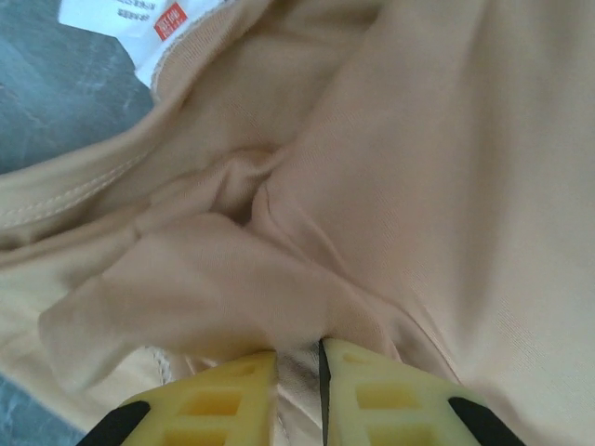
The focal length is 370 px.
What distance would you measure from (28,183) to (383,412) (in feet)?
0.32

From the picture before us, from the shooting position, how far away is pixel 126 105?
0.10 m

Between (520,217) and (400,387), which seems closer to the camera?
(400,387)

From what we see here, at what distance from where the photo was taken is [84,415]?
124 millimetres

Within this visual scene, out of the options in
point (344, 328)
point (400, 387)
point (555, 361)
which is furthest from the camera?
point (555, 361)

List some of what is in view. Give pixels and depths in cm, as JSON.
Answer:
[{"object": "white neck label", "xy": [130, 19], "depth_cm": 8.8}, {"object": "t-shirt", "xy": [418, 186], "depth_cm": 9.7}]

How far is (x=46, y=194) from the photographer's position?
9.6 centimetres

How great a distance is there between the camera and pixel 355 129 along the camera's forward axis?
0.302 ft

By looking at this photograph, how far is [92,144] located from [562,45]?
4.86 inches

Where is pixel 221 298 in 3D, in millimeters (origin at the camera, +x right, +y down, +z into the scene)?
(-17, 18, 89)

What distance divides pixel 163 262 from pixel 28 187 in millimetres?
40

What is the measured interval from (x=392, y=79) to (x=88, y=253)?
0.09m

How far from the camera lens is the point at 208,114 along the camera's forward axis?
9.4 centimetres

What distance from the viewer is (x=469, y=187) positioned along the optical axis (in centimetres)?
9.9

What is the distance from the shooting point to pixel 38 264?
3.98 inches

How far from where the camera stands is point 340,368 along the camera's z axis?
73 mm

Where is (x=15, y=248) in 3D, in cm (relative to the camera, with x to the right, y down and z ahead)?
(-7.8, 0.7, 10.2)

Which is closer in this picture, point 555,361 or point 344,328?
point 344,328
